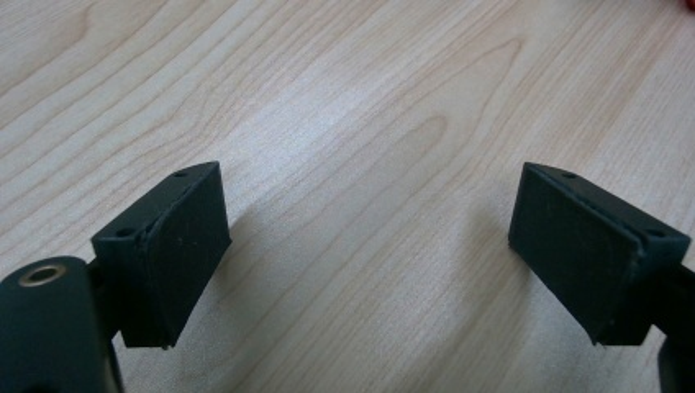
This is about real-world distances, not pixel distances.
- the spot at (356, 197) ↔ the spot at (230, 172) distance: 3.9 centimeters.
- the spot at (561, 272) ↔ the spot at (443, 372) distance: 3.7 centimeters.
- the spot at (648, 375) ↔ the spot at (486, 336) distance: 3.9 centimeters.
